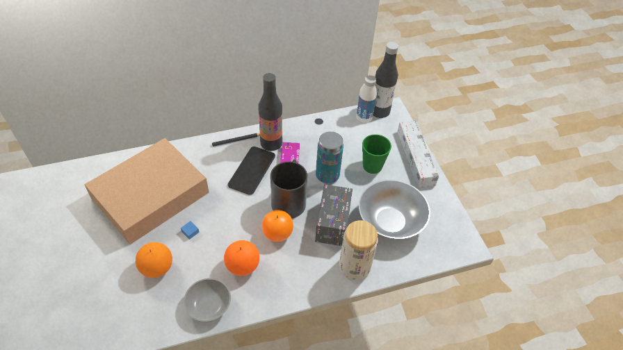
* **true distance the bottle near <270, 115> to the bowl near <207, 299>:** 0.47 m.
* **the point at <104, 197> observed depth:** 1.23 m.
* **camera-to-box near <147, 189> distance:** 1.25 m.
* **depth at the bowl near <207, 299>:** 1.14 m.
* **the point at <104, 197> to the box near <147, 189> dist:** 0.10 m.
